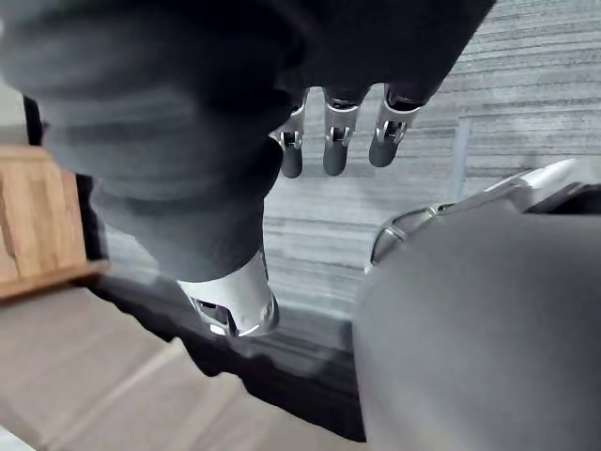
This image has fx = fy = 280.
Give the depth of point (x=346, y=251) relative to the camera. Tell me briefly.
Roughly 69.3 centimeters.
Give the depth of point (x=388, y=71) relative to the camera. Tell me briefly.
Roughly 9.9 centimeters.
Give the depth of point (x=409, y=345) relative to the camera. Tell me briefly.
Roughly 10.7 centimeters.
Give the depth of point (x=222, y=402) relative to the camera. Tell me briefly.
Roughly 58.4 centimeters.
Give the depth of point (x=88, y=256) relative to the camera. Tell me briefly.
Roughly 102.2 centimeters.
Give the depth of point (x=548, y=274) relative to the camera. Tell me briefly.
Roughly 8.9 centimeters.
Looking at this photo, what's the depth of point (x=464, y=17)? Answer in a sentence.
Its depth is about 7.8 centimeters.
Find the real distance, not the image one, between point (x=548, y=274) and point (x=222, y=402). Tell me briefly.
Just about 63.7 centimeters.
